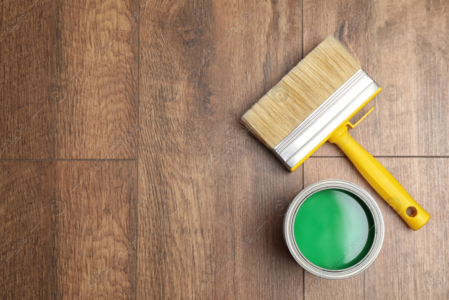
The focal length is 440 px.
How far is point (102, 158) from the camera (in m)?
0.46
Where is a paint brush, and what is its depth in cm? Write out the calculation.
Pixel: (327, 119)
Endpoints: (285, 76), (424, 223)
Apparent size = √((424 − 285)² + (223 − 76)²) = 202 px
Physical size ≈ 20.0 cm
Depth = focal length × physical size ÷ apparent size = 440 × 20.0 ÷ 202 = 43.6 cm
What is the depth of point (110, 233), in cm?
45.4
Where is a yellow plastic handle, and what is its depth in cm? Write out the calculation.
Pixel: (380, 180)
Endpoints: (336, 132), (423, 225)
Apparent size = √((423 − 336)² + (225 − 132)²) = 127 px
Physical size ≈ 12.7 cm
Depth = focal length × physical size ÷ apparent size = 440 × 12.7 ÷ 127 = 44.0 cm
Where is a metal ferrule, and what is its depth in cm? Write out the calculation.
Pixel: (326, 119)
Endpoints: (282, 160), (371, 78)
Apparent size = √((371 − 282)² + (160 − 78)²) = 121 px
Physical size ≈ 11.9 cm
Depth = focal length × physical size ÷ apparent size = 440 × 11.9 ÷ 121 = 43.3 cm
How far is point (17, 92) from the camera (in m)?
0.47
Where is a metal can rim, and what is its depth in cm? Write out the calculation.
Pixel: (367, 202)
Endpoints: (289, 204), (378, 253)
Apparent size = √((378 − 289)² + (253 − 204)²) = 102 px
Physical size ≈ 9.2 cm
Depth = focal length × physical size ÷ apparent size = 440 × 9.2 ÷ 102 = 39.7 cm
